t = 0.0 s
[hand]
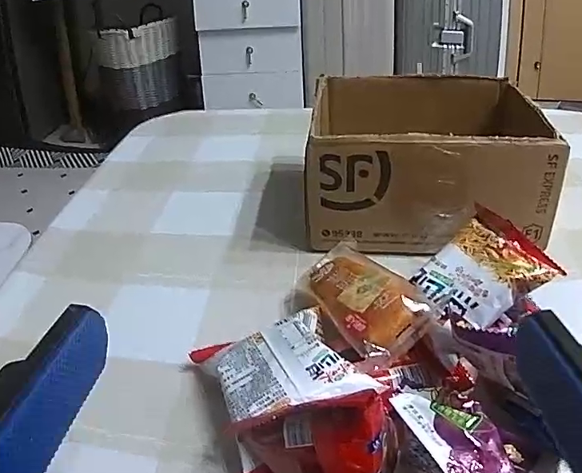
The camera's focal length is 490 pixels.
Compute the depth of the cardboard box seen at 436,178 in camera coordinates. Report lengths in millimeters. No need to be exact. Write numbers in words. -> Three hundred ninety-two millimetres.
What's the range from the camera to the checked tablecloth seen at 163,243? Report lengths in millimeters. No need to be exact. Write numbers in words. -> Five hundred twelve millimetres.
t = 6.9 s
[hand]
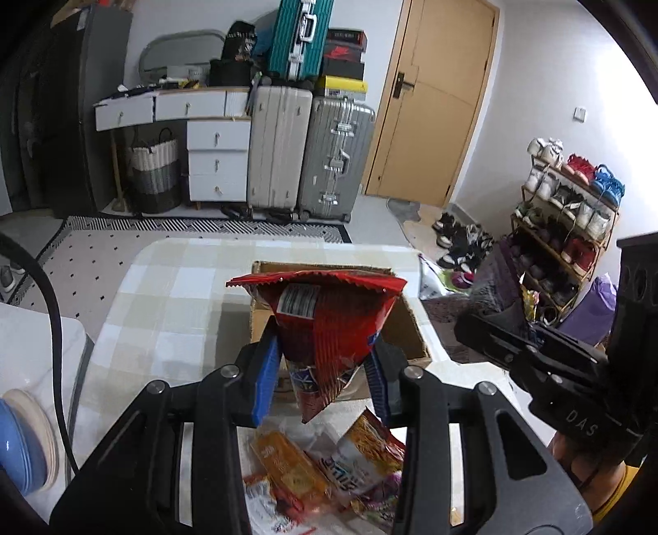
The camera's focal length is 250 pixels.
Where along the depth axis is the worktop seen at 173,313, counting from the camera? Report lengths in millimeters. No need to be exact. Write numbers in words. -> Four hundred forty-six millimetres.
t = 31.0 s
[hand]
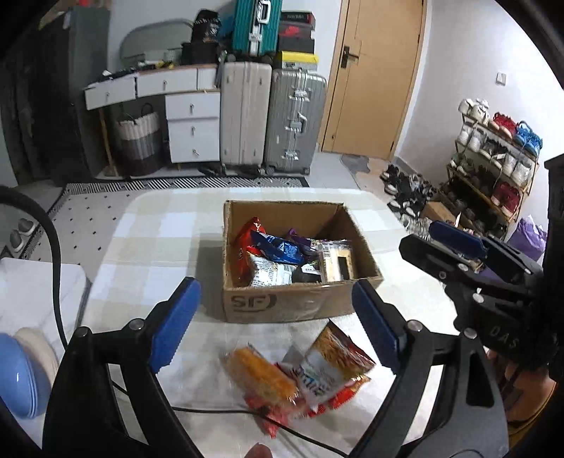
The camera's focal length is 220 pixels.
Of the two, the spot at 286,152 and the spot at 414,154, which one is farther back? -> The spot at 414,154.
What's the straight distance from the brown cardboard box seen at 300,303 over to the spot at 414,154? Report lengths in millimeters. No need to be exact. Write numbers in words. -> Three thousand thirty-eight millimetres.
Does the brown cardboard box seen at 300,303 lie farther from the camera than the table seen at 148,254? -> No.
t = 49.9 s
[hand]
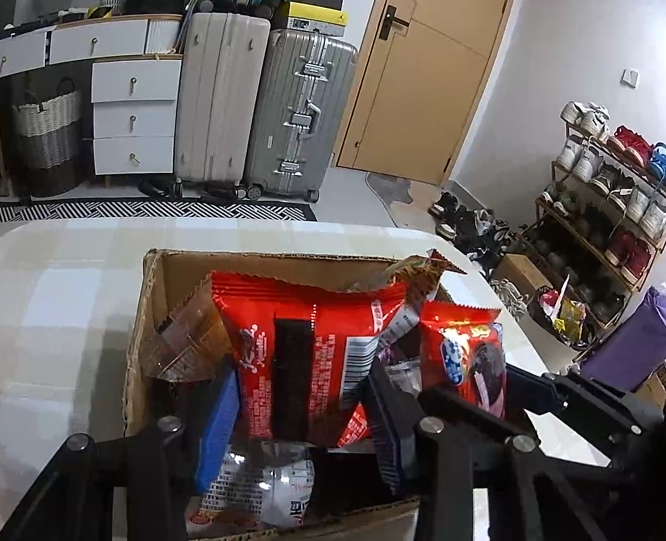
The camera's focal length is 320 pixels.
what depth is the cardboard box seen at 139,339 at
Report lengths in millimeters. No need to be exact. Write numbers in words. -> One hundred forty-seven millimetres.
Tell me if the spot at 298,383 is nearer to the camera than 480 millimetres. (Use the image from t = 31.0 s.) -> Yes.
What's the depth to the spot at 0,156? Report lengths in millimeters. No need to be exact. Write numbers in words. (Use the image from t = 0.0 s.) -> Two thousand one hundred seventy-six millimetres.
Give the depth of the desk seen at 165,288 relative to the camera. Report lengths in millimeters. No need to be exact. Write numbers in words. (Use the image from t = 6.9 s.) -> Four hundred eighty-nine millimetres.
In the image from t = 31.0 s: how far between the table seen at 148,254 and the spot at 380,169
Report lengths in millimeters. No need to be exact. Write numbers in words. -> Two thousand six hundred sixty-eight millimetres.
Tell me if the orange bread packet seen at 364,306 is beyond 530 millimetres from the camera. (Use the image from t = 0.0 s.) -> No.
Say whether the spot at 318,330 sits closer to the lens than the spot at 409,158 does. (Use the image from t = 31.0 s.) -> Yes.
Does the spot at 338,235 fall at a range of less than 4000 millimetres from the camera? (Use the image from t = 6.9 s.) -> Yes.
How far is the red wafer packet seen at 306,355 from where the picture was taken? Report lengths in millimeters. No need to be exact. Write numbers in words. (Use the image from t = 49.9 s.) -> Ninety-nine millimetres.
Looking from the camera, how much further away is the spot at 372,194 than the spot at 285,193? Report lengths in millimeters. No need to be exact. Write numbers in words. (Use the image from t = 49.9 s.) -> Four hundred forty-four millimetres.
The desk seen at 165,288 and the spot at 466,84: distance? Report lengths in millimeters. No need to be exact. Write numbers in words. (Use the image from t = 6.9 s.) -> Three thousand one hundred thirty-three millimetres.
